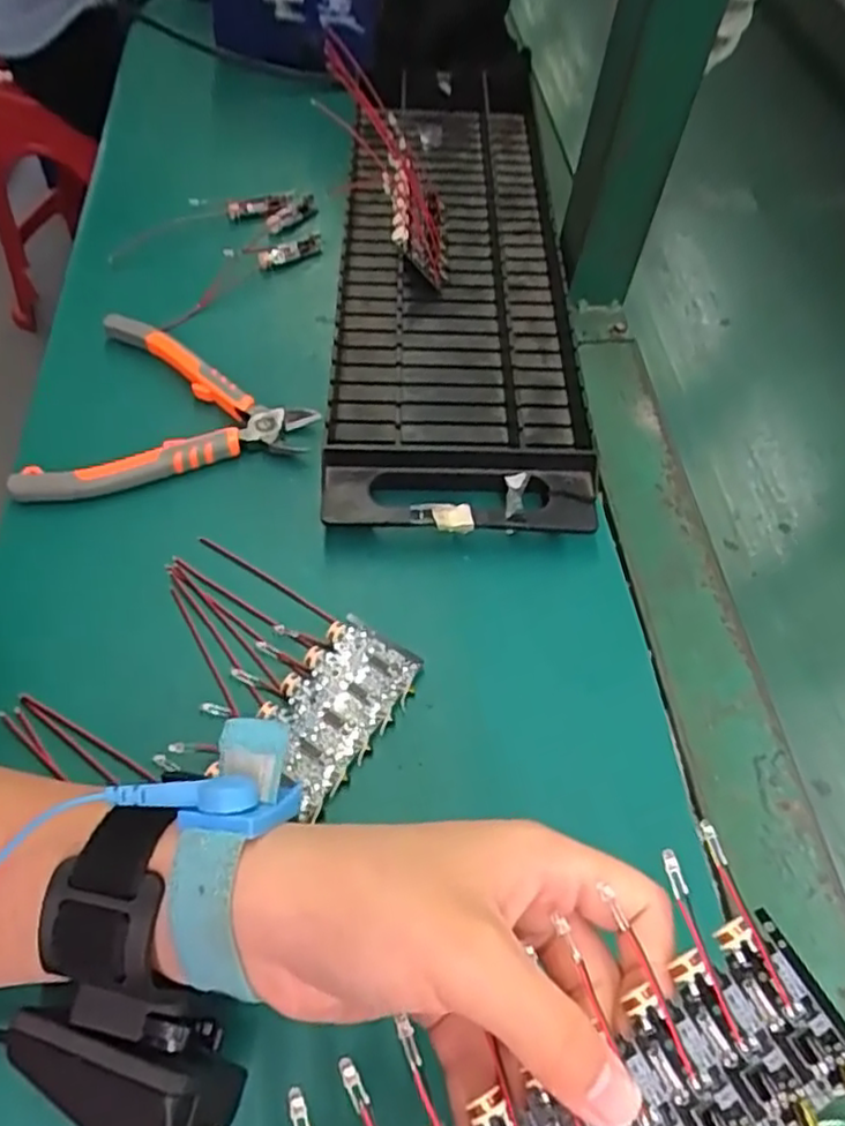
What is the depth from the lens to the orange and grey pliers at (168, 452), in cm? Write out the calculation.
Opposite edges: (8, 492), (320, 415)
True size across the view ≈ 17.0 cm
Size in the image = sqrt((320 - 8)^2 + (492 - 415)^2) = 321 px
Focal length ≈ 760 px
Depth = focal length * true size / size in the image = 760 * 17.0 / 321 = 40.2 cm
